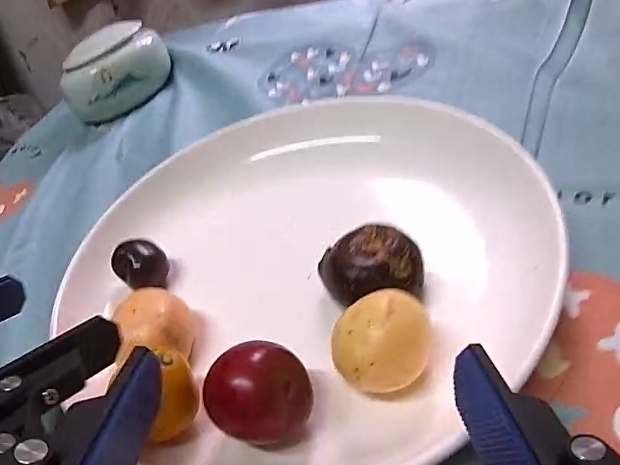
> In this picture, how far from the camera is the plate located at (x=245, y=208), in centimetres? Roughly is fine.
30 centimetres.
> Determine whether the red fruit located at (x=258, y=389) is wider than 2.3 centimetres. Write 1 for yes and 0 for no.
1
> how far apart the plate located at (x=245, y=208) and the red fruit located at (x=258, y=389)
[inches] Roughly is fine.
6 inches.
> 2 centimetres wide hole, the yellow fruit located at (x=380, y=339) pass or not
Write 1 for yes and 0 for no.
0
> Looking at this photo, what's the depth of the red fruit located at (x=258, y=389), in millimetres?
156 millimetres.
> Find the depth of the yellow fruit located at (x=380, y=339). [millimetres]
164 millimetres.
